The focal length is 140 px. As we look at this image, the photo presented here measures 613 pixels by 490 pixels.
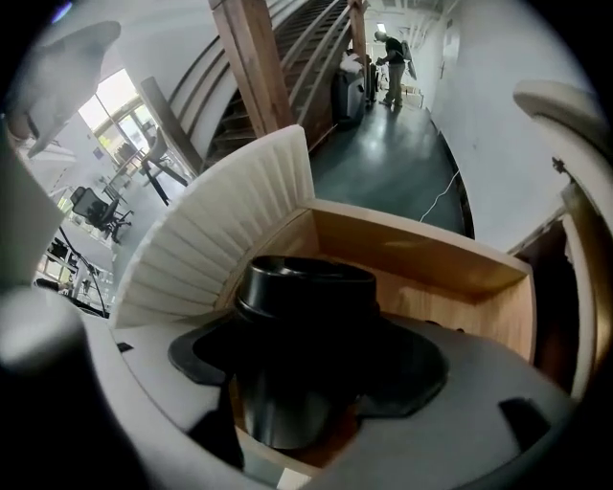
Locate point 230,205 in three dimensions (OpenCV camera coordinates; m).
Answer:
(-0.050, -0.024, 0.092)

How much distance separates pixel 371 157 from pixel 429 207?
2.348 ft

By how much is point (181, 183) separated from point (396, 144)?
8.134ft

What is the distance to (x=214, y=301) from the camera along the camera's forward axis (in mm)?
107

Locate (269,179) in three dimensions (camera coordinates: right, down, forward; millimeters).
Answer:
(-26, -46, 103)

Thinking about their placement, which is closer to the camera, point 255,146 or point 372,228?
point 255,146

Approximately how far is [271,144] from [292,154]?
0.064ft

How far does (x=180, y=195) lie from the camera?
0.067m

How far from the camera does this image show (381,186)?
101.9 centimetres

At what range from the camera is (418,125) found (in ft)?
5.117

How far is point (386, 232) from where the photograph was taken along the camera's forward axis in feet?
0.366

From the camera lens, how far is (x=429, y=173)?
101.6 centimetres

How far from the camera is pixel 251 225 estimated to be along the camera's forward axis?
0.377 ft

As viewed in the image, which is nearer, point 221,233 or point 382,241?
point 221,233

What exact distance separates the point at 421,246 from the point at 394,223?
3.3cm

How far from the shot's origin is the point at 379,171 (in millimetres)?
1099

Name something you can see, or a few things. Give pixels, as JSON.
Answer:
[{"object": "black hair dryer", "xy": [304, 325]}, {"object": "open wooden drawer", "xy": [420, 263]}]

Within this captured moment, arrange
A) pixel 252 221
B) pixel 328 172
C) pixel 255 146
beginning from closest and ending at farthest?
pixel 255 146
pixel 252 221
pixel 328 172
